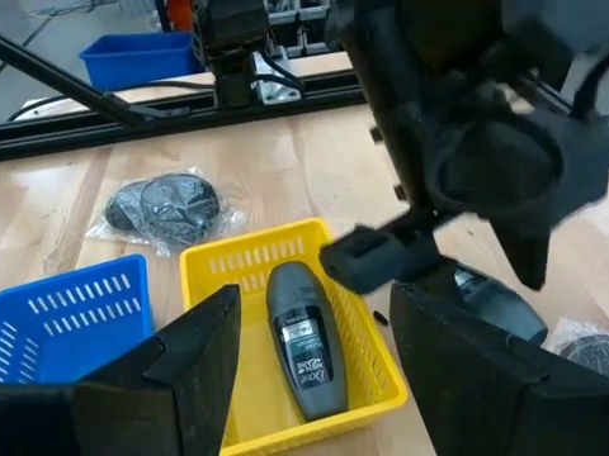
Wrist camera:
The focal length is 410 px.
In this picture, how far from the camera is the dark grey bottle at (300, 341)? Answer in inches. No need to be exact. Number only.
=> 11
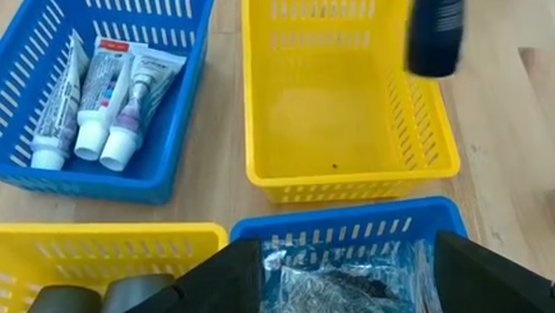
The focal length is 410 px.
In this picture, how far from the camera is the empty yellow basket at (334, 91)? Answer in inches. No need to be exact. Number only.
=> 12
